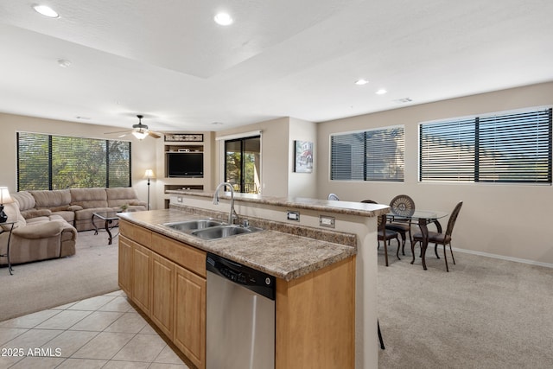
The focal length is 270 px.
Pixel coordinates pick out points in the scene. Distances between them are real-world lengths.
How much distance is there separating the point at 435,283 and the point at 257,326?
113 inches

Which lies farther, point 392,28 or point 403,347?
point 392,28

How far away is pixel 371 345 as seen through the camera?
165 cm

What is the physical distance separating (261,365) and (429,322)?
1.85m

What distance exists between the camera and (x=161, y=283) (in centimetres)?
211

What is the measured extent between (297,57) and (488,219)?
13.2 feet

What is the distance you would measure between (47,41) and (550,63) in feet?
18.5

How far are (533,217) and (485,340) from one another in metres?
2.94

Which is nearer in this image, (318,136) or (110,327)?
(110,327)

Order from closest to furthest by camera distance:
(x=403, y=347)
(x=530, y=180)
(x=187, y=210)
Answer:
1. (x=403, y=347)
2. (x=187, y=210)
3. (x=530, y=180)

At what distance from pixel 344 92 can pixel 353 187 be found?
2.47 m

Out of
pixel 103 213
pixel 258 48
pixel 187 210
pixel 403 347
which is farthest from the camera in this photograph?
pixel 103 213

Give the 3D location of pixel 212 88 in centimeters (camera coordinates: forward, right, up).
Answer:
(423, -102, 151)

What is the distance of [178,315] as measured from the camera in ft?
6.30

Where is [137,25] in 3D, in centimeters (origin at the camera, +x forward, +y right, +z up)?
(209, -108, 124)

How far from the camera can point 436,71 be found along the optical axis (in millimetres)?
3463

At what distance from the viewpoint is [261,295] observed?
4.33 feet

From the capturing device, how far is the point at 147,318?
98.7 inches

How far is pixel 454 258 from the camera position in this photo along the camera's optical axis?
4.23 meters

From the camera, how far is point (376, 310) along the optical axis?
1680mm

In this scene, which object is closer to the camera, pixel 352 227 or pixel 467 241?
pixel 352 227

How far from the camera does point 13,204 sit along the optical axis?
183 inches

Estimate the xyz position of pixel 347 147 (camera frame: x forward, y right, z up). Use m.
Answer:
(6.27, 1.67, 0.87)
